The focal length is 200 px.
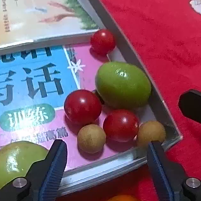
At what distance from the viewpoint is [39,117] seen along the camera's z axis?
0.166 meters

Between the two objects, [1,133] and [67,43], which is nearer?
[1,133]

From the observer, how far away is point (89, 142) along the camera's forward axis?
0.150m

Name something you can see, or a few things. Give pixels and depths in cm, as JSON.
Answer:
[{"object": "red blanket", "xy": [177, 29], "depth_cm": 29.2}]

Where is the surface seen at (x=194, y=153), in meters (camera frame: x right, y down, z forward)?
(0.099, 0.057, 0.184)

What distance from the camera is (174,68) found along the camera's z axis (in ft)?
0.806

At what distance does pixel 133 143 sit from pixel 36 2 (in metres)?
0.222

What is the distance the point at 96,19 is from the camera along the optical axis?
9.54 inches

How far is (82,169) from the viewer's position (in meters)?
0.154

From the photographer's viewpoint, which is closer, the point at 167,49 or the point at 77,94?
the point at 77,94

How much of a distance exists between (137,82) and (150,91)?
0.080 feet

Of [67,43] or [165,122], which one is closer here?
[165,122]

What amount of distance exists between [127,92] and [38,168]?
101mm

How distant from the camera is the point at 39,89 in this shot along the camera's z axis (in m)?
0.180

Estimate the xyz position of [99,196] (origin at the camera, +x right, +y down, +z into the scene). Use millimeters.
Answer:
(-1, 80, 150)

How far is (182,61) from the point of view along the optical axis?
0.872ft

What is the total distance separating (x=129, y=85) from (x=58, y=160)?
92 mm

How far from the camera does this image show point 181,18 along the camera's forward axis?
312 millimetres
